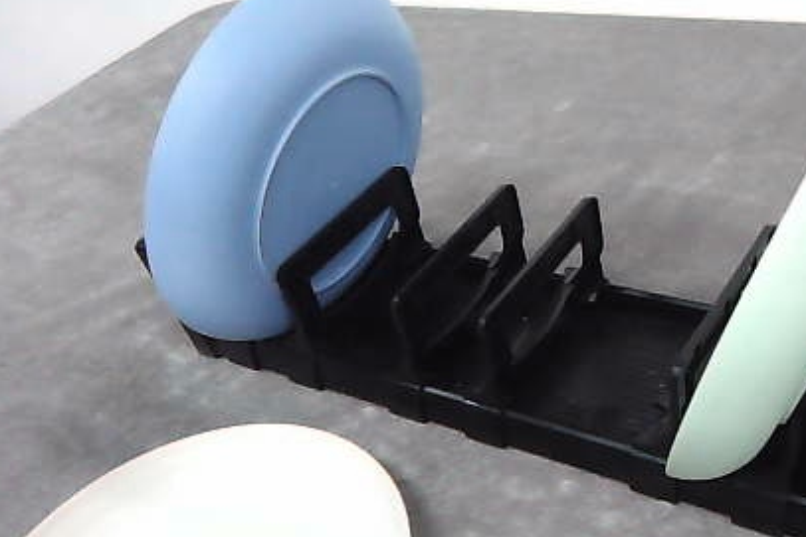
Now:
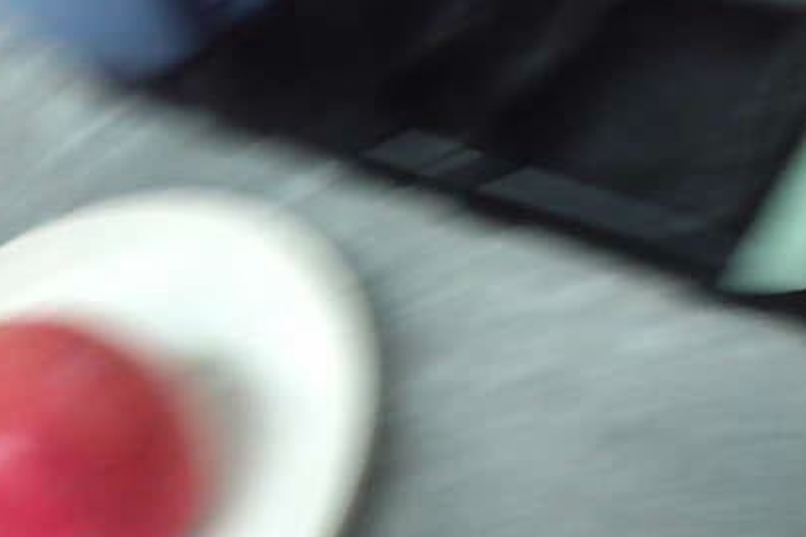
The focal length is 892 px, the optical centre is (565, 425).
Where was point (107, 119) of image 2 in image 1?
[208, 371]
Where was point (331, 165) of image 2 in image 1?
[373, 408]
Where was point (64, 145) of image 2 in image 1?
[174, 388]
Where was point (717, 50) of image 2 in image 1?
[653, 333]
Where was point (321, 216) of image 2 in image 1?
[372, 438]
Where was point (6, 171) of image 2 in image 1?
[128, 405]
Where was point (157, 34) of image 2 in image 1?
[268, 315]
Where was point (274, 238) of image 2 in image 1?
[342, 451]
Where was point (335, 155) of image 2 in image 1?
[386, 397]
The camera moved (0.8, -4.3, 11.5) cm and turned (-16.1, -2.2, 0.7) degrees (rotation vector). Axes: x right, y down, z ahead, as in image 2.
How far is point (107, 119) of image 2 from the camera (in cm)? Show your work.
Same point in image 1: (208, 371)
Lens distortion: small
With the camera's turn undone = (208, 371) rotated by (16.1, 2.2, -0.7) degrees = (226, 115)
Parallax in x = 226 - 107 = 119 px
Pixels from centre = 226 - 565 = -339 px
Depth = (focal length · move right - pixels from centre · move ahead) / parallax = (892 · 0.8 - (-339) · 11.5) / 119 = (713.6 - (-3898.5)) / 119 = 4612.1 / 119 = 38.8 cm
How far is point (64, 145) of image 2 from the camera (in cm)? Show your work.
Same point in image 1: (174, 388)
Lens distortion: small
With the camera's turn undone = (174, 388) rotated by (16.1, 2.2, -0.7) degrees = (193, 135)
Parallax in x = 193 - 64 = 129 px
Pixels from centre = 193 - 565 = -372 px
Depth = (focal length · move right - pixels from centre · move ahead) / parallax = (892 · 0.8 - (-372) · 11.5) / 129 = (713.6 - (-4278)) / 129 = 4991.6 / 129 = 38.7 cm
